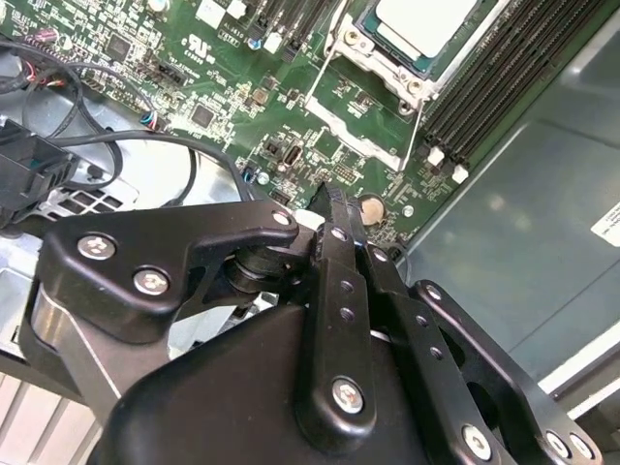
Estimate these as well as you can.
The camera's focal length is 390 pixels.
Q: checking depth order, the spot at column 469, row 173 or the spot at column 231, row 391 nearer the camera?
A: Pretty sure it's the spot at column 231, row 391.
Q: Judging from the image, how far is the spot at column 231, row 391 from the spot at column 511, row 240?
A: Close to 18.0 centimeters.
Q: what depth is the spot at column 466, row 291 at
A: 20.5 centimeters from the camera.
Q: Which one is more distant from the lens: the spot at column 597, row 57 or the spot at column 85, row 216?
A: Probably the spot at column 597, row 57.
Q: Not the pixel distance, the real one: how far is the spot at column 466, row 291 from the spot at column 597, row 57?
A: Somewhere around 15.1 centimeters.
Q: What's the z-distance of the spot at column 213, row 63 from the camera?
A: Maybe 22.3 centimeters.
